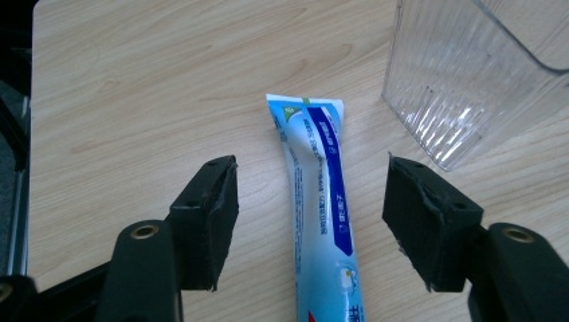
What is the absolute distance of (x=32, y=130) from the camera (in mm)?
260

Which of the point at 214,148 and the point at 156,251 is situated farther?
the point at 214,148

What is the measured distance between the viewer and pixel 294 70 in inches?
9.90

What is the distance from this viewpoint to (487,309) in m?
0.06

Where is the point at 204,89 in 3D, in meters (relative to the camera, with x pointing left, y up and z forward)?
(0.070, 0.063, 0.255)

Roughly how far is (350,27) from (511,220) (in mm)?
197

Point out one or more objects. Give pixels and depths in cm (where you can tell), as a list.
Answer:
- clear bin (463,74)
- tube (321,201): 16.6 cm

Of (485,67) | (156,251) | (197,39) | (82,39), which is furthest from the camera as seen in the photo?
(82,39)

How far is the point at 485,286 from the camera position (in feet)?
0.21

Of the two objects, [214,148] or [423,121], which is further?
[214,148]

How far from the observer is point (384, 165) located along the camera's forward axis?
0.21 meters

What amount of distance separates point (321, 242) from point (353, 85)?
138mm

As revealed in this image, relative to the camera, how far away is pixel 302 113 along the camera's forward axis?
0.657ft

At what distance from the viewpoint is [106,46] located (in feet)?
0.96

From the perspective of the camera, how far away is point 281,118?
0.20 metres

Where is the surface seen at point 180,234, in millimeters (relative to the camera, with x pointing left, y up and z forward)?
(26, -18, 72)

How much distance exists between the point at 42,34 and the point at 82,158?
179 mm

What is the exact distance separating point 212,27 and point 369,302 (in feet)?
0.89
